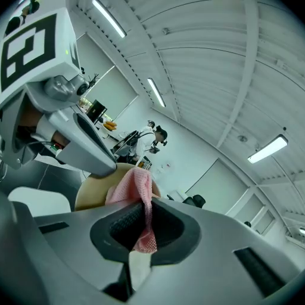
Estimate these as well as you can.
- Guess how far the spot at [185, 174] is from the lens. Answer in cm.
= 301.1
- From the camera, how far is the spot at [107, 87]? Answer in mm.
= 2961
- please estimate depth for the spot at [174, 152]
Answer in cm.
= 338.8
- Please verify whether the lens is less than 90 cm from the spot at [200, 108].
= No.
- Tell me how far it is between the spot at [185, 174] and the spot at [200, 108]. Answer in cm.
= 213.5
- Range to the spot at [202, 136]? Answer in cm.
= 295.7
